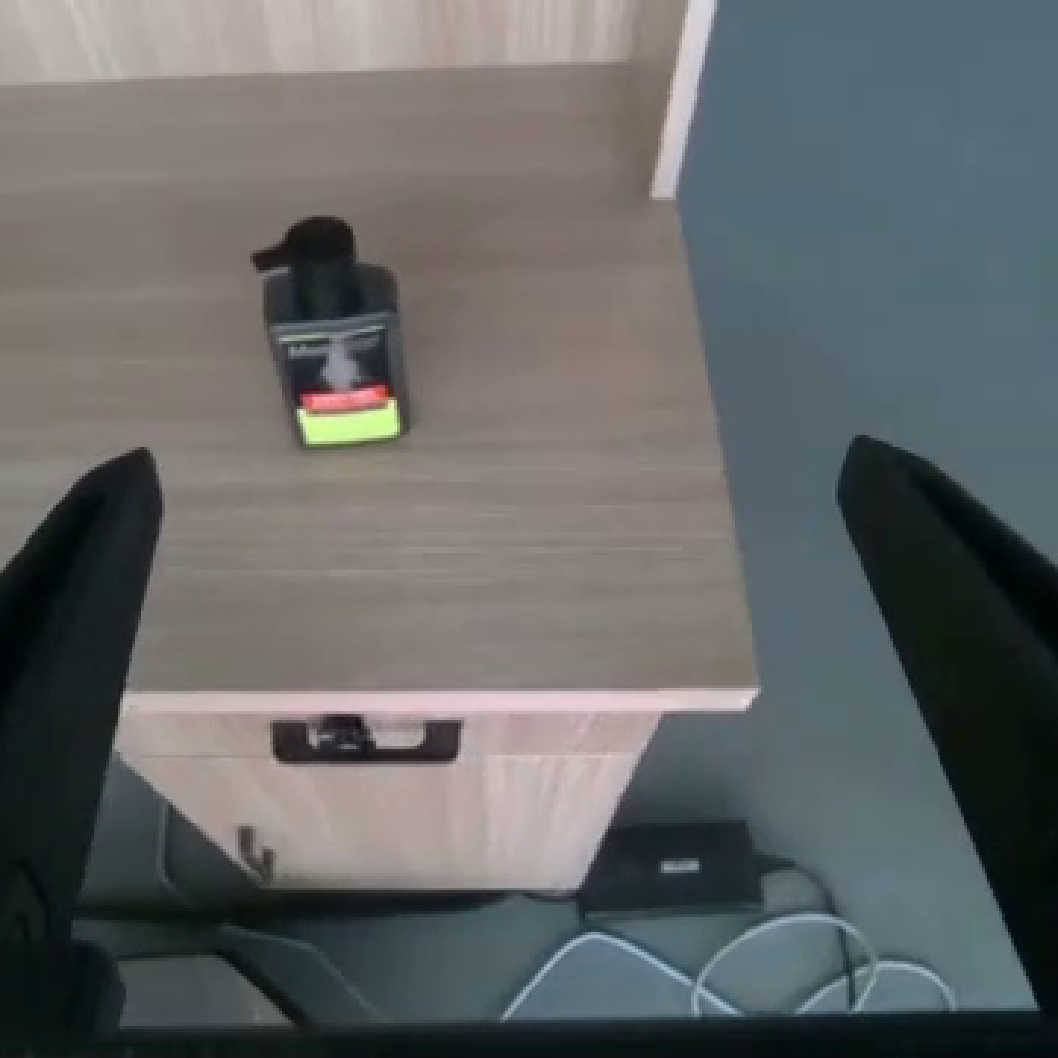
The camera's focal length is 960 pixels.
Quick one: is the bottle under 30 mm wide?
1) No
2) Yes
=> 1
